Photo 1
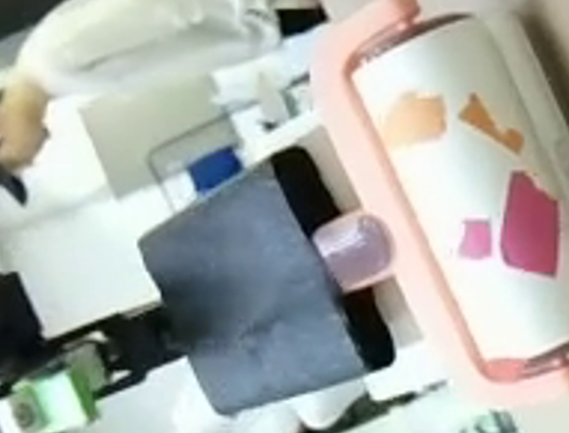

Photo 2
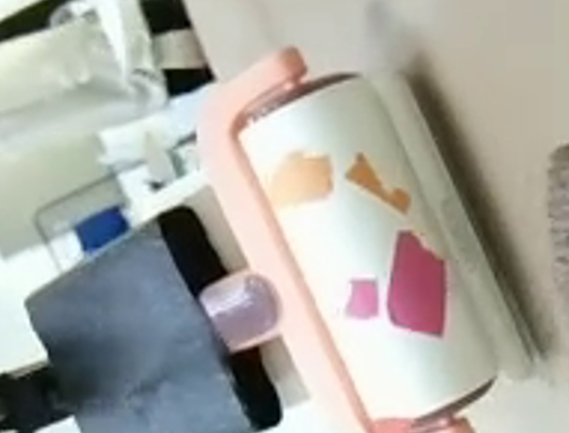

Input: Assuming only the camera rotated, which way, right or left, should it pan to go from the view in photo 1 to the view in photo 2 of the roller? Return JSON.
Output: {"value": "right"}
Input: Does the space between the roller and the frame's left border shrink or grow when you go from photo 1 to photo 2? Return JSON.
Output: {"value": "shrink"}
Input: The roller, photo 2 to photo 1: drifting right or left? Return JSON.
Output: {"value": "right"}
